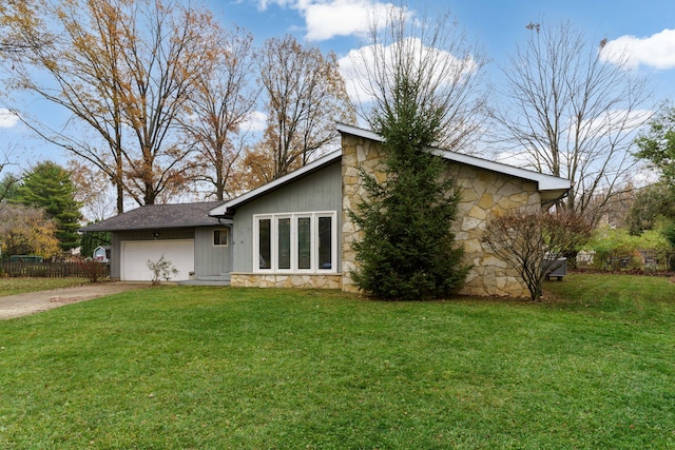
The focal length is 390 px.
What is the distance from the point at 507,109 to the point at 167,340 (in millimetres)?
19767

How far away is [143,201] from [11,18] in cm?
1384

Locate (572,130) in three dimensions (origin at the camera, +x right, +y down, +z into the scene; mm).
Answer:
(11939, -4829, 19609)

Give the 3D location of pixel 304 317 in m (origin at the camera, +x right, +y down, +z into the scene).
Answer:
(-0.56, 1.57, 6.50)

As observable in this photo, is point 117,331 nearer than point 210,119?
Yes

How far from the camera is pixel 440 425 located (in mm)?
2887

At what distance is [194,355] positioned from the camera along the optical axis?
15.2 feet

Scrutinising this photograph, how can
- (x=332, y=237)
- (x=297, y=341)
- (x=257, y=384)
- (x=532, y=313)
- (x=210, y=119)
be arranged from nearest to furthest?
(x=257, y=384) → (x=297, y=341) → (x=532, y=313) → (x=332, y=237) → (x=210, y=119)

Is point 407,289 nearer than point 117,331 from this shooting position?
No

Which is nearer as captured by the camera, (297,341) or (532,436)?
(532,436)

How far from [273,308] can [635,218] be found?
859 inches

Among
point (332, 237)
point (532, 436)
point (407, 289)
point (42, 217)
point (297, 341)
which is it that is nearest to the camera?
point (532, 436)

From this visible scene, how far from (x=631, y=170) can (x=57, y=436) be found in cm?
2410

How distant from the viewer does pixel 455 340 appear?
16.4 ft

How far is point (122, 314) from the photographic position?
7.11m

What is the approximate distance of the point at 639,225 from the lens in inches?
812

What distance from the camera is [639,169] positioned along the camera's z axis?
1906 cm

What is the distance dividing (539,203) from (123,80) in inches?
844

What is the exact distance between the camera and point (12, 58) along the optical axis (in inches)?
364

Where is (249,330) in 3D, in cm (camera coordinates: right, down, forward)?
(-132, 158, 577)

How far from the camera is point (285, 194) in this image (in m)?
11.4

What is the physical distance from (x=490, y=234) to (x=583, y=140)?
15356mm

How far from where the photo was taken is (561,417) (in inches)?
118
